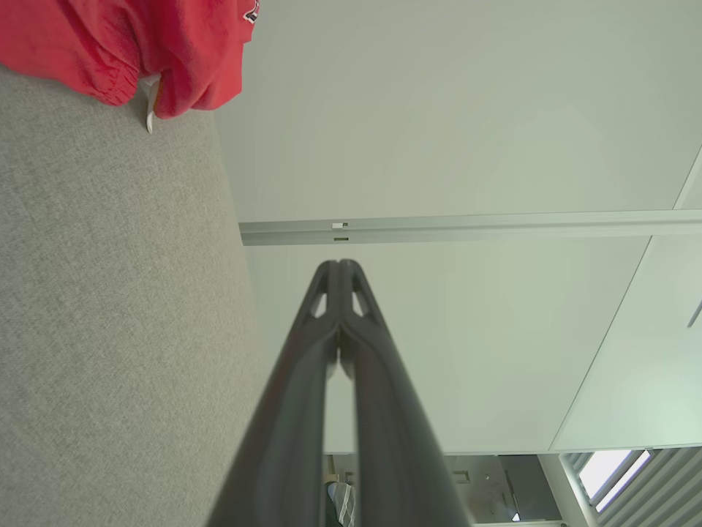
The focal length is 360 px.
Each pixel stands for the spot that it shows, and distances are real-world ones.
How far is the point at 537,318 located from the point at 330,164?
0.616m

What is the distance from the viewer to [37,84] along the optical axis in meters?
0.146

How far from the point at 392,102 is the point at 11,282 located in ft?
1.992

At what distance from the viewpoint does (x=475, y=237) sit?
76.5cm

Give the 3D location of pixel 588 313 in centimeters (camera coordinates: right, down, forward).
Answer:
(56.5, 11.9, 87.9)

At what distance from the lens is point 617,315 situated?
2.879ft

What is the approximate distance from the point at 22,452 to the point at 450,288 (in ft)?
2.616

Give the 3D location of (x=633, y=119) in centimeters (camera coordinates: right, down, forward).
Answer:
(47.8, -24.3, 60.8)

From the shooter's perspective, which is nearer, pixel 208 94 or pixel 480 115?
pixel 208 94

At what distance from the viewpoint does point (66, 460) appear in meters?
0.164

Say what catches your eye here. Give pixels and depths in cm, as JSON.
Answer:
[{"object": "garment", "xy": [115, 44], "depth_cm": 16.0}]

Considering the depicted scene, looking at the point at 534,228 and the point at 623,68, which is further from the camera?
the point at 534,228

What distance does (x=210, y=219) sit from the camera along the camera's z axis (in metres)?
0.338

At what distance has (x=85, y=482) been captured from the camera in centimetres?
17.5

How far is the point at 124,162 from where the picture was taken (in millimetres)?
209

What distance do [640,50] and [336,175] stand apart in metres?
0.526

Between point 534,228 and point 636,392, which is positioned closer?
point 534,228

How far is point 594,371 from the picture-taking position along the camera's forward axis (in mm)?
991
